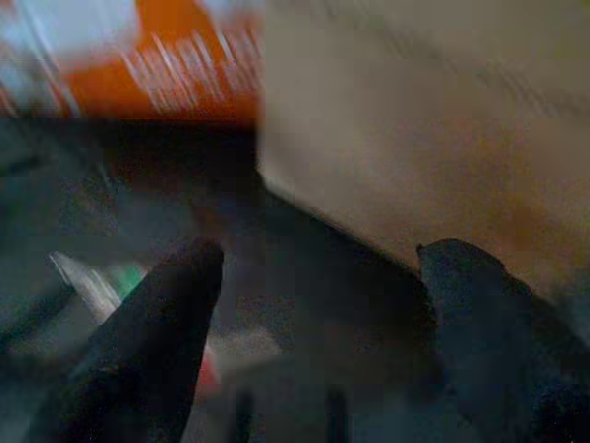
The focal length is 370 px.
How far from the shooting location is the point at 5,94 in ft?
0.842

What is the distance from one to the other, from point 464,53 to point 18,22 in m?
0.229

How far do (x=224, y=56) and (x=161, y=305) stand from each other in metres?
0.160

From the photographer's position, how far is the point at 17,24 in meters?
0.206

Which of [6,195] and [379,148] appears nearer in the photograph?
[379,148]

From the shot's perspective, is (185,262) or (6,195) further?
(6,195)

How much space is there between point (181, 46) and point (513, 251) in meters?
0.188

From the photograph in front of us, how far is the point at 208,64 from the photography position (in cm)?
19.9

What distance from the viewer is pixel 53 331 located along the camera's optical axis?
181 mm

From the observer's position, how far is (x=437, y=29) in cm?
12.0

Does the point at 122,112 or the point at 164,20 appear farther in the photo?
the point at 122,112

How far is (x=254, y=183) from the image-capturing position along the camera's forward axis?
0.240m

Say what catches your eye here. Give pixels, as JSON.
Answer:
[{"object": "keys", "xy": [98, 281]}]

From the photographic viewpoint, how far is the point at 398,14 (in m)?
0.124

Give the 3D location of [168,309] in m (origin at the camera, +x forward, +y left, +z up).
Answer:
(0.070, 0.024, -0.017)

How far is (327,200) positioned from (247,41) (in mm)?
95

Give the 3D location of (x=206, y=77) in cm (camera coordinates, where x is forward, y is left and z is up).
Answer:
(20.7, 4.9, 7.8)

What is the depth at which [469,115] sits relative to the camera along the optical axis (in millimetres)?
131
